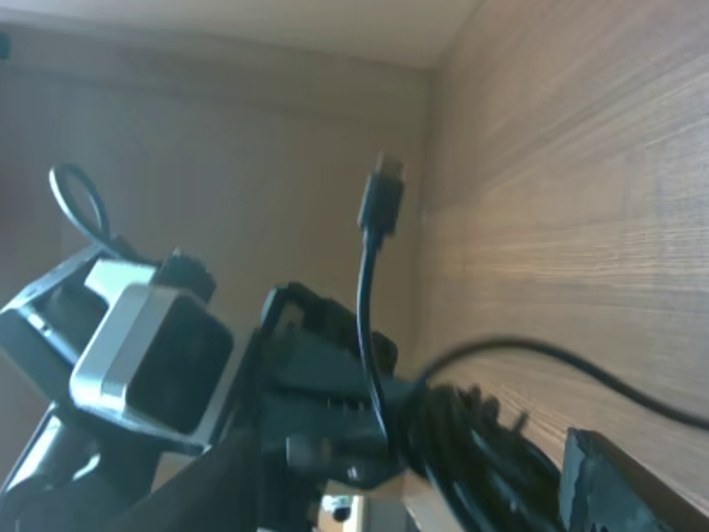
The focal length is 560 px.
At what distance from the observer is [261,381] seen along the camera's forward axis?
225 mm

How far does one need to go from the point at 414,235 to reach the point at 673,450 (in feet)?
2.263

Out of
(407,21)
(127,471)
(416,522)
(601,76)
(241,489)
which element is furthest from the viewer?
(416,522)

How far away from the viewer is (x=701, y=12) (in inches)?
13.08

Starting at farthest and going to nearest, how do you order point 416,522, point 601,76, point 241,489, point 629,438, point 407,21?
point 416,522 → point 407,21 → point 601,76 → point 629,438 → point 241,489

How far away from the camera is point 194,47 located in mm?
972

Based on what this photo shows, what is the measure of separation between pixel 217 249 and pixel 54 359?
27.52 inches

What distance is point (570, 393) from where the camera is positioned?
1.531ft

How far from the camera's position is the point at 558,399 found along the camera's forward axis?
486 millimetres

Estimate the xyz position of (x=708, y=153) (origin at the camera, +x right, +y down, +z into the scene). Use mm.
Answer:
(221, -70, 321)

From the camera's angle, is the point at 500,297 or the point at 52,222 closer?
the point at 500,297

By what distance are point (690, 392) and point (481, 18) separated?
0.610 meters

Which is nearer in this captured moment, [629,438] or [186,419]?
[186,419]

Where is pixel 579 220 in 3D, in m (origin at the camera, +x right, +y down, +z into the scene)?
(0.199, -0.040, 0.470)

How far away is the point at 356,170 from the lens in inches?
38.83

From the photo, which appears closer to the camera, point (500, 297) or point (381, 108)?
point (500, 297)

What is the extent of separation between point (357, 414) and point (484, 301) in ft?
1.618

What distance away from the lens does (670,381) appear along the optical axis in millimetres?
344

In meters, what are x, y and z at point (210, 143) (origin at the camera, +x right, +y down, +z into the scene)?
(-0.240, -0.209, 0.973)

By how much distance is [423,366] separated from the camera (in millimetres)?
936

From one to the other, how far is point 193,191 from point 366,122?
31.8 centimetres

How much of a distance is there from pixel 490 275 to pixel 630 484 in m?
0.611

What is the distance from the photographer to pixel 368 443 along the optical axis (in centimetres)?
20.7
